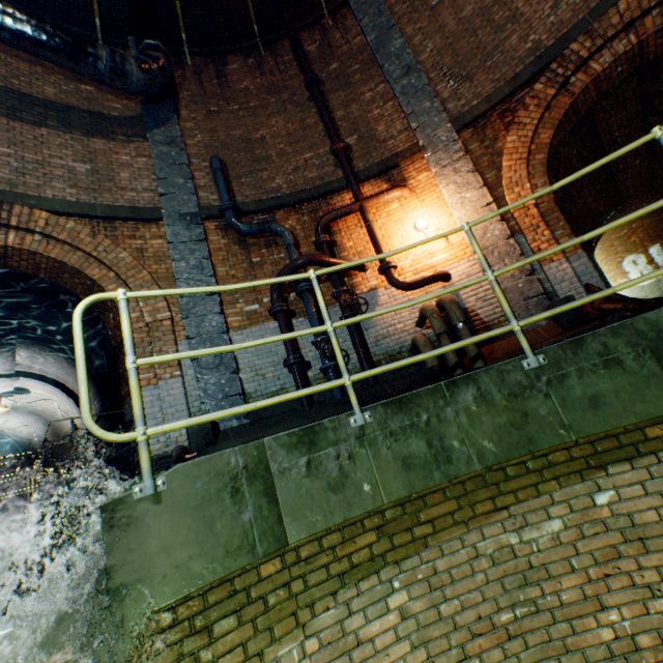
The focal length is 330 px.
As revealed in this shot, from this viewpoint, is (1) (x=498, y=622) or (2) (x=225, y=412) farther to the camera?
(1) (x=498, y=622)

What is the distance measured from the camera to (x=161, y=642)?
1.97m

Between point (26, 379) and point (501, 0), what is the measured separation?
1577 centimetres

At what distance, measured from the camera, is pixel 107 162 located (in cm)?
651

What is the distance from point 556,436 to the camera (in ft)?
8.03

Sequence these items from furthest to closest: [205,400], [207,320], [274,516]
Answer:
1. [207,320]
2. [205,400]
3. [274,516]

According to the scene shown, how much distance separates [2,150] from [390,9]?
8.56m

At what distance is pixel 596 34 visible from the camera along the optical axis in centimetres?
536

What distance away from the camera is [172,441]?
5.02m

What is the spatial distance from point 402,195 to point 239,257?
352 cm

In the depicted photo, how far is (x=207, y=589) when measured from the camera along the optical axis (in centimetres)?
215

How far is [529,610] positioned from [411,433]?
5.18ft

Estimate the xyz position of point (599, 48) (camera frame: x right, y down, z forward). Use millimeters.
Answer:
(4351, -4604, 5387)

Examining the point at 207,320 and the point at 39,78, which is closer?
the point at 207,320

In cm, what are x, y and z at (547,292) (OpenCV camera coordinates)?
(370, -67, 568)

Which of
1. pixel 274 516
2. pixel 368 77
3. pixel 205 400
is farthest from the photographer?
pixel 368 77

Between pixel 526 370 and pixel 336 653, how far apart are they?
8.00 ft

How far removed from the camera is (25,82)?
20.6ft

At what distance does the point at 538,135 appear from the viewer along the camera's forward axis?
5973 mm

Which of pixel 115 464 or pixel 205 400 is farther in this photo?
pixel 115 464

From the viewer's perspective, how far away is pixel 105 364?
934 cm

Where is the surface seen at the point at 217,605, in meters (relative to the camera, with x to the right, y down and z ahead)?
(-0.74, 1.77, 2.14)

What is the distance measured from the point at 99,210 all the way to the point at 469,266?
6838 millimetres
